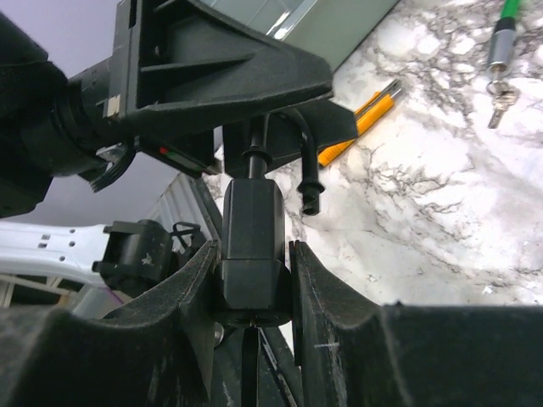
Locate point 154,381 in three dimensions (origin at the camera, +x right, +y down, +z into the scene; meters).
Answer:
(-0.023, 0.033, 0.062)

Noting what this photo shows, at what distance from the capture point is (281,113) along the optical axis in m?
0.176

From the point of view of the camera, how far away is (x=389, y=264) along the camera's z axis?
12.20 inches

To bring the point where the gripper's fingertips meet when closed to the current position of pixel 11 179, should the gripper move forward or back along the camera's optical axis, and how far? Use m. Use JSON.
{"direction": "forward", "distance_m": 0.064}

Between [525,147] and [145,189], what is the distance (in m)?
0.632

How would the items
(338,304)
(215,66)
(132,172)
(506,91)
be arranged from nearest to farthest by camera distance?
(338,304) < (215,66) < (506,91) < (132,172)

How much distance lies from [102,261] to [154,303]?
333 millimetres

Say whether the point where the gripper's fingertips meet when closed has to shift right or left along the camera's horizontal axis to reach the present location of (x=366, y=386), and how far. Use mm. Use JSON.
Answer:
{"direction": "right", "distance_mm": 19}

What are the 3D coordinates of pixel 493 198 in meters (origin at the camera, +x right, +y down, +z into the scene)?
(0.182, -0.006, 0.274)

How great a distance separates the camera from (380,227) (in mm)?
333

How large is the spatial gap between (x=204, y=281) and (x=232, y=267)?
0.037 feet

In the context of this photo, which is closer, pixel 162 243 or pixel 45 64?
pixel 45 64

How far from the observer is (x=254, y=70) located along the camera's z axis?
13.4cm

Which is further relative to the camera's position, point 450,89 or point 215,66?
point 450,89

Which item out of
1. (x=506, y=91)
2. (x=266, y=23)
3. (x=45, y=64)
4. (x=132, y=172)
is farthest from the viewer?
(x=132, y=172)

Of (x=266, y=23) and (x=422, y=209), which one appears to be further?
(x=266, y=23)

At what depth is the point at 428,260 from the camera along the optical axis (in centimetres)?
28.8

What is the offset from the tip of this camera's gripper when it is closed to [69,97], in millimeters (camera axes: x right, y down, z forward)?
(-111, -82, 38)

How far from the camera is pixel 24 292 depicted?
2200mm

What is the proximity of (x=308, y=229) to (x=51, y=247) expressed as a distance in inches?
11.52

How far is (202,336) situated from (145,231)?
12.88 inches

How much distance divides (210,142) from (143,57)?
5.9 cm

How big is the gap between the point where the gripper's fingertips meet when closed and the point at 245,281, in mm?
42

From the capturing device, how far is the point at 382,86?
1.357 feet

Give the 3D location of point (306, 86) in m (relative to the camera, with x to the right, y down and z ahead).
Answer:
(0.012, -0.045, 0.124)

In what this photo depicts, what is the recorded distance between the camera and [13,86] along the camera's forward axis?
0.570 feet

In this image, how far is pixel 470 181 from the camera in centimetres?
29.2
